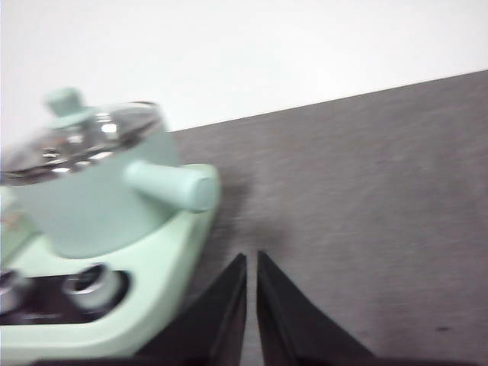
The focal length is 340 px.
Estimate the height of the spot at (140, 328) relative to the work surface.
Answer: 4.5 centimeters
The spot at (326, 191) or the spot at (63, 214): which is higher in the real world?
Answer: The spot at (63, 214)
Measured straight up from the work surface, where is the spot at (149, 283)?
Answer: 5.4 centimeters
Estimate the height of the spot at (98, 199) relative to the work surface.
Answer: 10.7 centimeters
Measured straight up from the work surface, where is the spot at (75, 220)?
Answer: 9.4 centimeters
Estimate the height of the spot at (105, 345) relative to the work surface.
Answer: 4.8 centimeters
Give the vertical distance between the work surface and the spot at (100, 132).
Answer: 14.4 centimeters
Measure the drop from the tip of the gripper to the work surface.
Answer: 13.9 centimeters
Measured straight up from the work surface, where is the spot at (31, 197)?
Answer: 12.1 centimeters
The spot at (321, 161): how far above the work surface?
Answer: 0.0 centimeters
